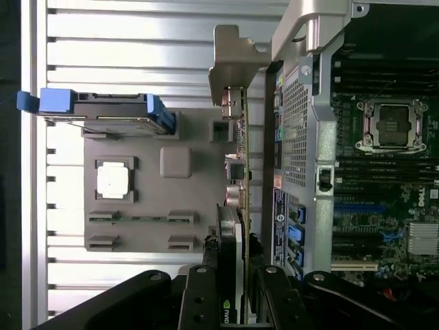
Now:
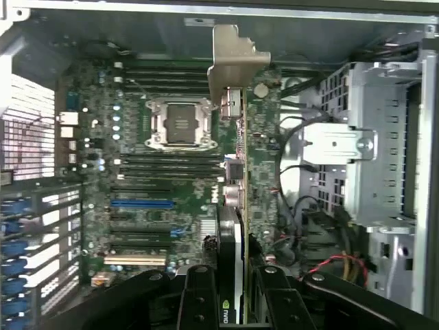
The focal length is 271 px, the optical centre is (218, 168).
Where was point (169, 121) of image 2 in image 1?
[380, 123]
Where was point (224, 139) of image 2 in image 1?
[432, 141]
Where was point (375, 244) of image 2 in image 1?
out of view
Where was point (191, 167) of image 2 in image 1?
[399, 170]
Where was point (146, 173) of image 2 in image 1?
[354, 176]
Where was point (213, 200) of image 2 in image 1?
[420, 203]
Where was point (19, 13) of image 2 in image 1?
[359, 9]
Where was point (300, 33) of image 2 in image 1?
out of view
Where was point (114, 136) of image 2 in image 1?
hidden
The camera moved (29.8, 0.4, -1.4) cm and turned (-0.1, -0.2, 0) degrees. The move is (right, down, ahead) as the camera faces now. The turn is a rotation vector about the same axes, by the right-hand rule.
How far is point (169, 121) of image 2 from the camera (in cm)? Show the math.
In image 1: (380, 123)
Lens distortion: small
Without the rotation = (380, 123) rotated by (0.1, 0.2, 0) degrees = (381, 122)
Disparity in x = 381 - 169 = 212 px
Pixels from centre = 381 - 218 = 163 px
Depth = (focal length * move right - pixels from centre * move ahead) / disparity = (271 * 29.8 - 163 * (-1.4)) / 212 = (8075.8 - (-228.2)) / 212 = 8304 / 212 = 39.2 cm
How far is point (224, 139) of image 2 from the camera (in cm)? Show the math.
In image 1: (432, 141)
Lens distortion: small
Without the rotation = (432, 141) rotated by (0.1, 0.2, 0) degrees = (434, 140)
Disparity in x = 434 - 224 = 210 px
Pixels from centre = 434 - 218 = 216 px
Depth = (focal length * move right - pixels from centre * move ahead) / disparity = (271 * 29.8 - 216 * (-1.4)) / 210 = (8075.8 - (-302.4)) / 210 = 8378.2 / 210 = 39.9 cm
